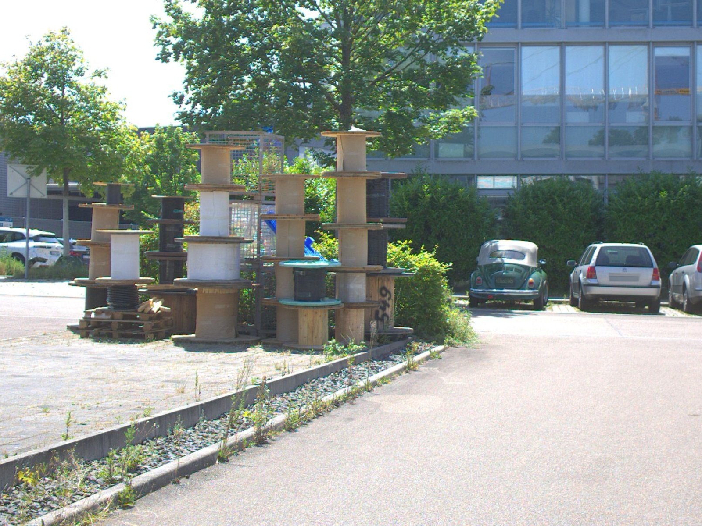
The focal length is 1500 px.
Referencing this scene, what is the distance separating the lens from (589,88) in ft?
136

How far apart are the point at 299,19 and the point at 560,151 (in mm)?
11907

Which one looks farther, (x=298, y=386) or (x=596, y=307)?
(x=596, y=307)

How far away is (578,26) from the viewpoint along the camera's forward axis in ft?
136

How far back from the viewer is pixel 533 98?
41657mm

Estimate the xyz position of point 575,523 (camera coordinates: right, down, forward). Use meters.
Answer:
(1.25, 1.44, 8.35)

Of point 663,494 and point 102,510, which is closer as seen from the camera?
point 102,510

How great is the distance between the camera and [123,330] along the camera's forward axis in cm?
2022

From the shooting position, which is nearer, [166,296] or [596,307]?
[166,296]

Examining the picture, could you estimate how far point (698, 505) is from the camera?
8.93m

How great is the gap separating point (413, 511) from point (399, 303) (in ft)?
39.0

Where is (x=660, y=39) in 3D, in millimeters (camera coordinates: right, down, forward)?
(8474, -6101, 41136)

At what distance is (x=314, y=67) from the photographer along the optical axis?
31132mm

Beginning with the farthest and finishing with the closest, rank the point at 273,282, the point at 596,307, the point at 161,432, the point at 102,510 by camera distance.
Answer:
the point at 596,307 > the point at 273,282 > the point at 161,432 > the point at 102,510

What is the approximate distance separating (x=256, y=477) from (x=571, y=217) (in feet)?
94.5

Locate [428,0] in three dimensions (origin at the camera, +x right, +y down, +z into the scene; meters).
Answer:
(1.62, -5.46, 31.39)

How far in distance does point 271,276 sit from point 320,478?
10.8 metres

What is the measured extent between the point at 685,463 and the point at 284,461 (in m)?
2.86

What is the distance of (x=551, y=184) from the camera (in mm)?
38718

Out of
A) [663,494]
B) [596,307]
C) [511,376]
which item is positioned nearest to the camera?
[663,494]

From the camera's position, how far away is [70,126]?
40.4m

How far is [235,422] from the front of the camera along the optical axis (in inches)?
486

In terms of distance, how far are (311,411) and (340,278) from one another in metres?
7.93
